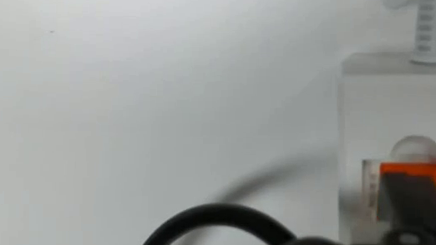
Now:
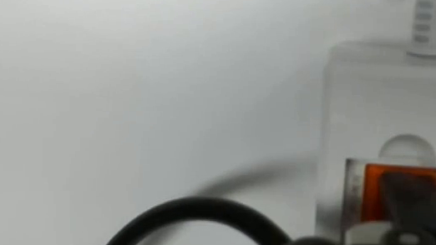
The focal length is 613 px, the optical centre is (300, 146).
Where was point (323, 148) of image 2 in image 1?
[342, 147]
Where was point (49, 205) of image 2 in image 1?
[96, 213]
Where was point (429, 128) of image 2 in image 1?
out of view
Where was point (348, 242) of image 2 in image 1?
on the gripper
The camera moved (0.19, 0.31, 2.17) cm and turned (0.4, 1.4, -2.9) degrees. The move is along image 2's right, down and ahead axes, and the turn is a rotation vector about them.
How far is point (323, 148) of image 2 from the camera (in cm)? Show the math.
Same point in image 1: (342, 147)
Lens distortion: small
Without the rotation = (342, 147) rotated by (-0.4, -1.4, 2.9) degrees = (327, 153)
Shift in y = 153 - 148 = 5 px, too small to triangulate
Estimated depth ≈ 16.9 cm
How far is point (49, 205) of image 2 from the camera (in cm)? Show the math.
Same point in image 1: (96, 213)
Lens distortion: small
Without the rotation = (96, 213) rotated by (-0.4, -1.4, 2.9) degrees = (76, 207)
Shift in x = 76 - 49 = 27 px
Pixels from centre = 76 - 300 = -224 px
Depth = (focal length * move right - pixels from centre * move ahead) / shift = (613 * 0.19 - (-224) * 2.17) / 27 = (116.47 - (-486.08)) / 27 = 602.55 / 27 = 22.3 cm
